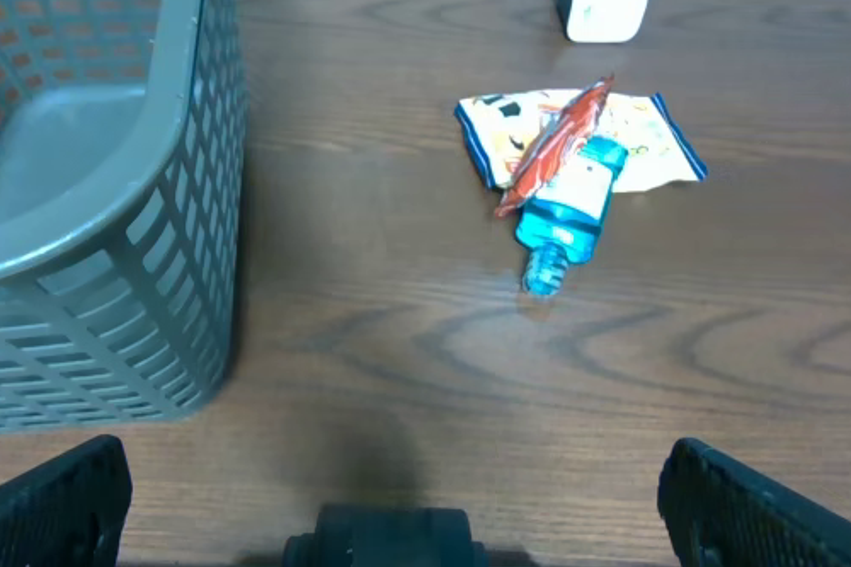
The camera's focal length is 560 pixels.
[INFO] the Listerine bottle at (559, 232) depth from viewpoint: 473 mm.
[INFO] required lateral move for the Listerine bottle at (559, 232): Right.
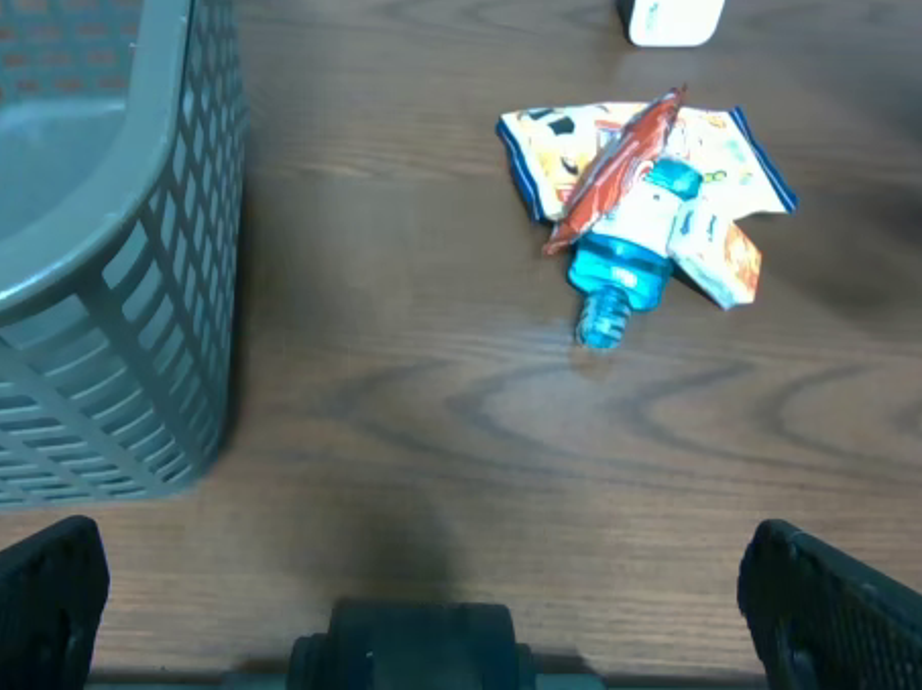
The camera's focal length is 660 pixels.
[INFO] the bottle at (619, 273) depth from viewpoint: 472 mm.
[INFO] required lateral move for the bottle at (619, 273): Right.
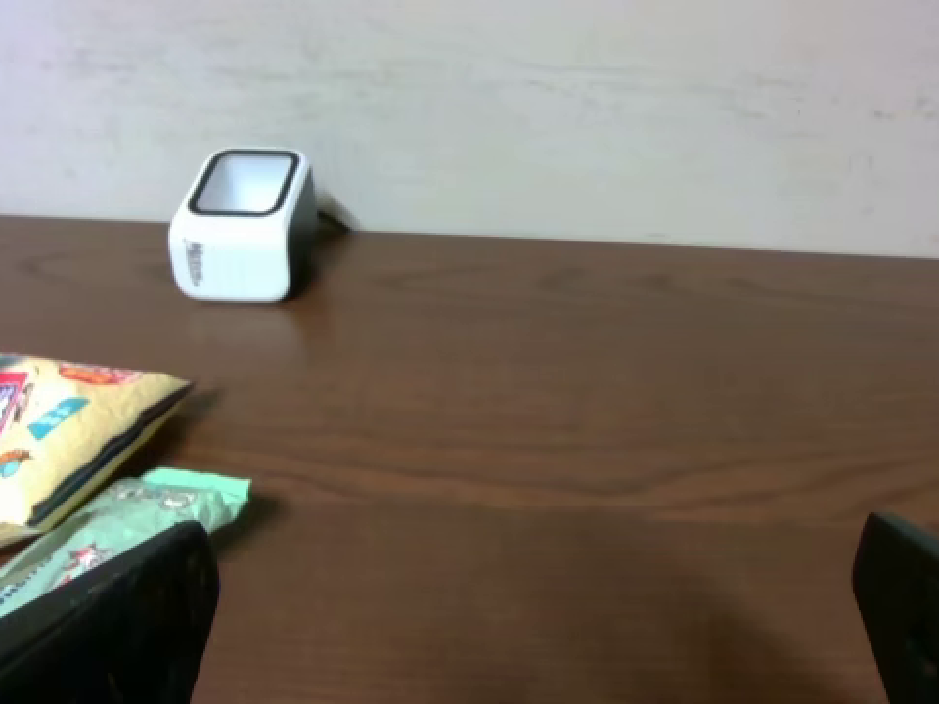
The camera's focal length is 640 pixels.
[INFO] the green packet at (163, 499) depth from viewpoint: 264 mm.
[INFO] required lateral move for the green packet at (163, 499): Left.
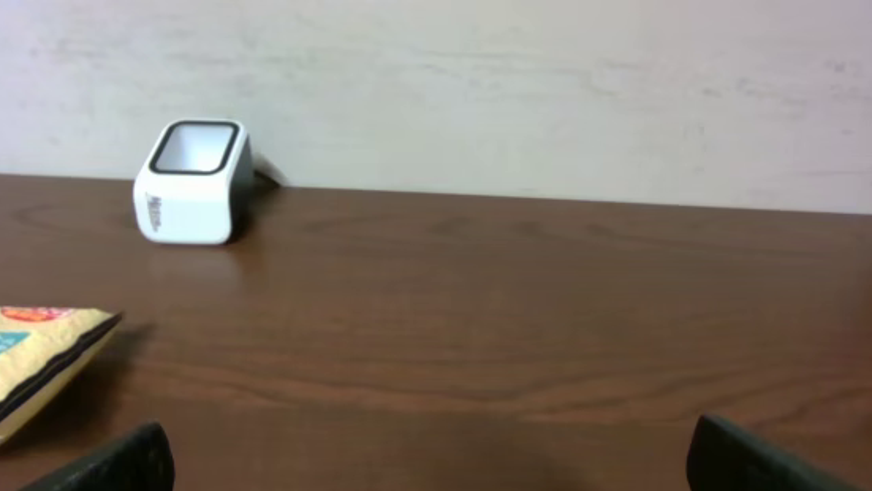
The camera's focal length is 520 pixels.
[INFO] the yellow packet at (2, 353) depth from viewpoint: 262 mm.
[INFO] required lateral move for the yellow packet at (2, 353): Left.
